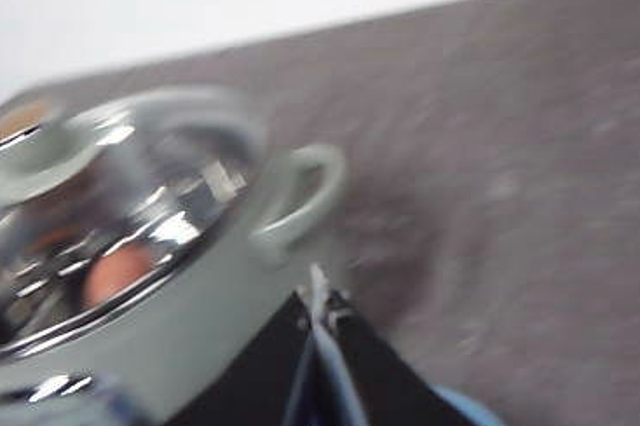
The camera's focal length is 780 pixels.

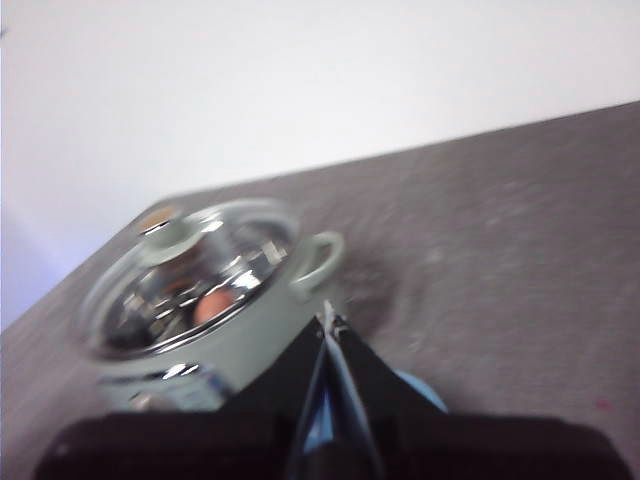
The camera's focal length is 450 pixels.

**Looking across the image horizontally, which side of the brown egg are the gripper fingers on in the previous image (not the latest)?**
right

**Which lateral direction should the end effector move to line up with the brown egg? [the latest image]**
left

